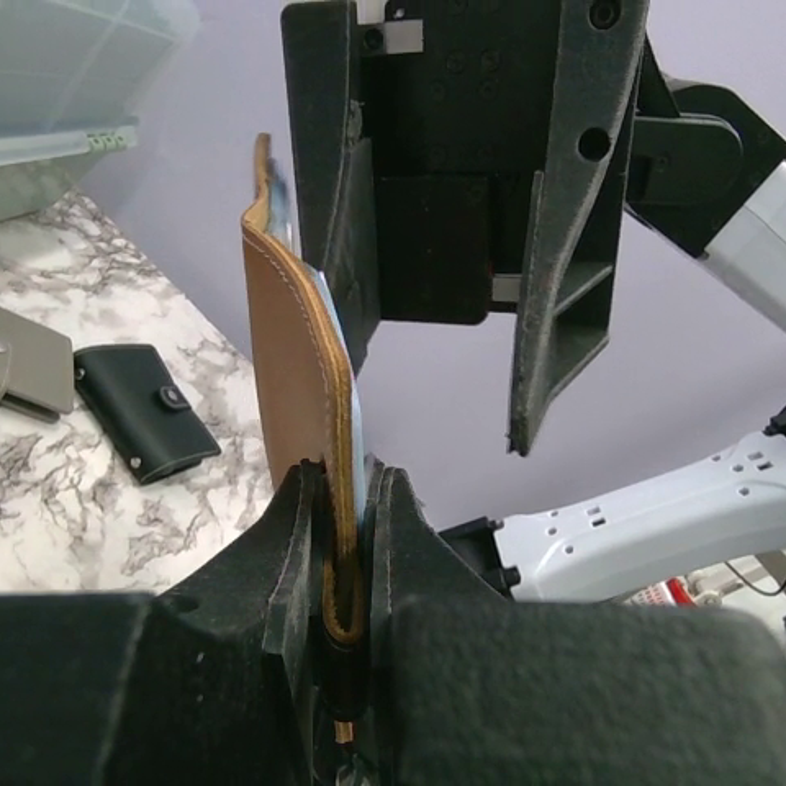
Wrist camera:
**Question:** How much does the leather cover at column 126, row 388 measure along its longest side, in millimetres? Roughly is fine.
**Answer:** 107 mm

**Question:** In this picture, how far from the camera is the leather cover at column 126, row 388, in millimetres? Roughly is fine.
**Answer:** 450 mm

